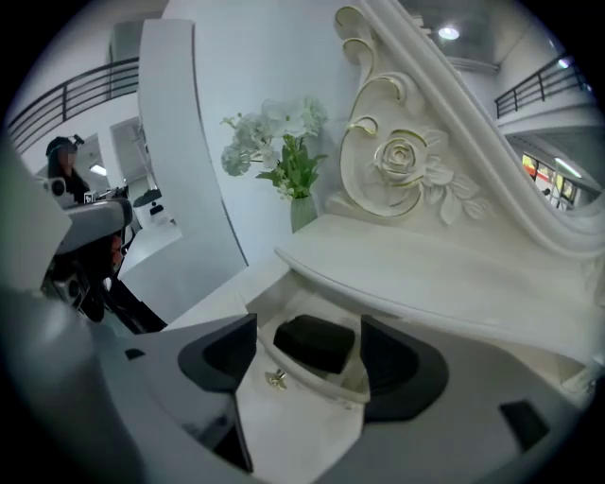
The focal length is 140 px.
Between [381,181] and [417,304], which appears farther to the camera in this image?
[381,181]

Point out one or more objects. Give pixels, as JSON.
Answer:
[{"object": "black compact", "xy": [325, 334]}, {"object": "open drawer", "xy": [301, 386]}]

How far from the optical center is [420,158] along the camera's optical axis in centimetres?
11.6

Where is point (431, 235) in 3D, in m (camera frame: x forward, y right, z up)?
(0.157, 0.173, 0.014)

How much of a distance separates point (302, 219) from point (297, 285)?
116mm

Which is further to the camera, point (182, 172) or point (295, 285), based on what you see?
point (182, 172)

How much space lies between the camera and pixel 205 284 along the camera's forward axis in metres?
0.690

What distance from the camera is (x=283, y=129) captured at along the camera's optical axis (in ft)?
0.387

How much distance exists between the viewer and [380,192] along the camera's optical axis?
0.177m

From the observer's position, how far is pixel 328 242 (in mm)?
184

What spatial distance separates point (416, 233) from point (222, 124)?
0.632m

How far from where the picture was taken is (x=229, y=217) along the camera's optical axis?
0.698 meters

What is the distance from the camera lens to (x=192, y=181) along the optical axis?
50.8 centimetres

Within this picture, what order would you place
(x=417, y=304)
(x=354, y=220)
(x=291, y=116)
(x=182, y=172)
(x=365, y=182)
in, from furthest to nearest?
(x=182, y=172) → (x=354, y=220) → (x=365, y=182) → (x=291, y=116) → (x=417, y=304)

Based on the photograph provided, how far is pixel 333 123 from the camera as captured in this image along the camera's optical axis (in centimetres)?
20.0

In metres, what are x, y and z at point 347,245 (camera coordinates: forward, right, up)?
(0.174, 0.053, 0.001)

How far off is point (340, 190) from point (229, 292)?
0.270 m

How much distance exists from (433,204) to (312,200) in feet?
0.612
